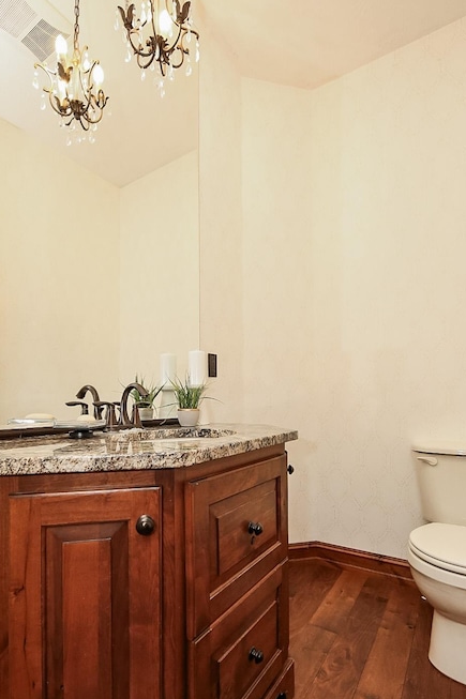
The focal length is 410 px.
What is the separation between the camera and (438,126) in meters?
2.23

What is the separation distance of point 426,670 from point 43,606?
56.6 inches

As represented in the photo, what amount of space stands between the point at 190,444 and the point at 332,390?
5.09ft

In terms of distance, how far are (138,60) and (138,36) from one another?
7 cm

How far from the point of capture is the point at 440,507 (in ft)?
6.02

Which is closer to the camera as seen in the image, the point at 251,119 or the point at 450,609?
the point at 450,609

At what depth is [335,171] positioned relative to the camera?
8.28 feet

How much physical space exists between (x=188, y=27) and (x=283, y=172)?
3.11 ft

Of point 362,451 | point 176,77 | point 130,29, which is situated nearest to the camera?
point 130,29

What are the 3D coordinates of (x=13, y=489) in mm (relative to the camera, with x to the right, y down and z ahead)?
(-408, 264, 734)

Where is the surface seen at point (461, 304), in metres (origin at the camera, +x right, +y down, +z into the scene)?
(1.11, -0.20, 2.08)

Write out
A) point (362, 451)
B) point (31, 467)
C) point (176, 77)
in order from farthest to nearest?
1. point (362, 451)
2. point (176, 77)
3. point (31, 467)

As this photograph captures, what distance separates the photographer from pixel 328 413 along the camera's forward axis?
7.81 ft

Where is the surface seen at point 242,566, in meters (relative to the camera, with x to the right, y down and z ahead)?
(0.03, 0.58, 1.05)

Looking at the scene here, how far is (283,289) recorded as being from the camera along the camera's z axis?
2.41 metres

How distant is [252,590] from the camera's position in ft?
3.54

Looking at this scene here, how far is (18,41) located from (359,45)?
175cm

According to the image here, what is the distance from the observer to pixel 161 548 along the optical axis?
81cm

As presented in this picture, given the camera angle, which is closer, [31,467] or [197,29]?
[31,467]

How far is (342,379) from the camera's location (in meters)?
2.38

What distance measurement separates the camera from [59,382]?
132 cm

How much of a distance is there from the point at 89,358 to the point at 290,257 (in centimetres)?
142

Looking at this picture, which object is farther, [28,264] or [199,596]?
[28,264]
